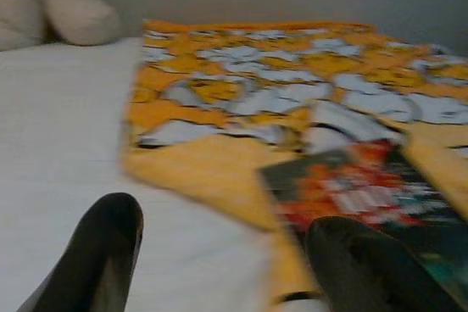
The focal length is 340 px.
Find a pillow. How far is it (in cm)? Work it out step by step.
Position in the image: (84, 21)
Opposite edges: (50, 21), (119, 21)
Span in pixels = 119 - 50 = 69 px
Real span ≈ 18.9 cm
Depth = focal length · real span / span in pixels = 340 · 18.9 / 69 = 93.1 cm
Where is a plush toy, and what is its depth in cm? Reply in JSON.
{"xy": [5, 22], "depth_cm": 93.3}
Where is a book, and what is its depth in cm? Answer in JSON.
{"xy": [364, 182], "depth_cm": 30.3}
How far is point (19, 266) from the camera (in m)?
0.29
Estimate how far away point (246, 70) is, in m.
0.72
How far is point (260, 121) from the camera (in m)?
0.48
